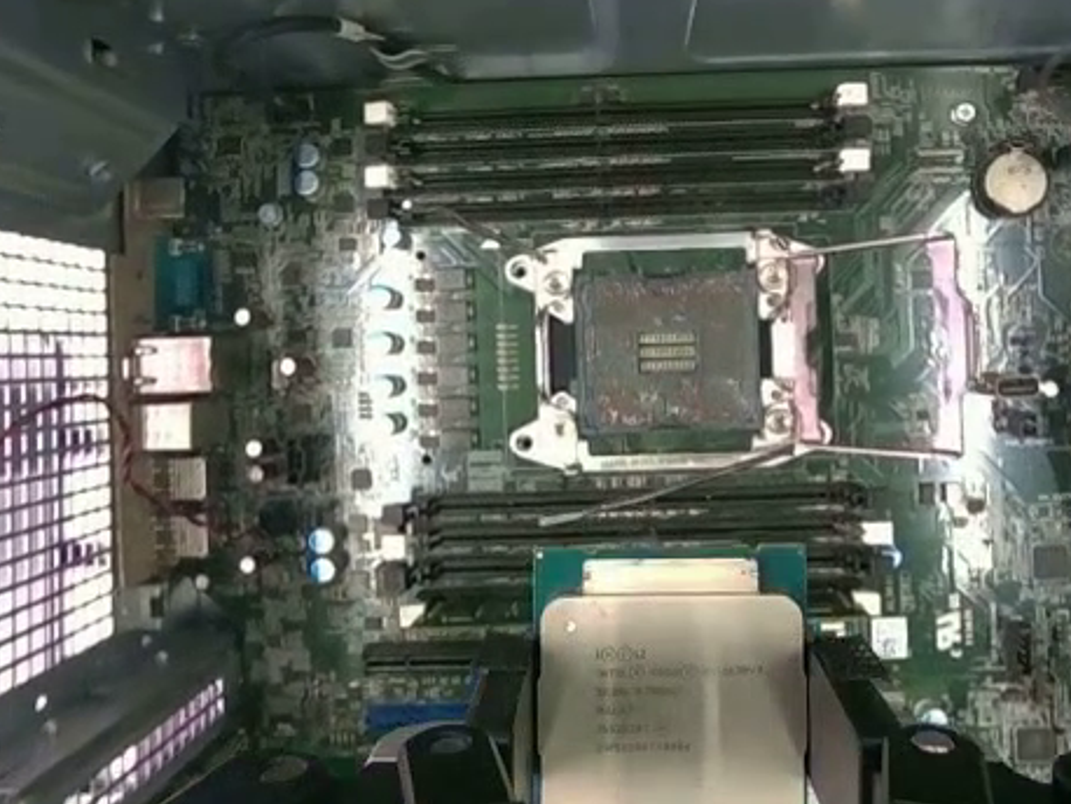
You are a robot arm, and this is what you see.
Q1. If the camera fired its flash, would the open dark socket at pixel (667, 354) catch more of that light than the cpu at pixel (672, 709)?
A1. No

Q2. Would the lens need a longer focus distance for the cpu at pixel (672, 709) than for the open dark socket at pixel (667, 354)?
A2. No

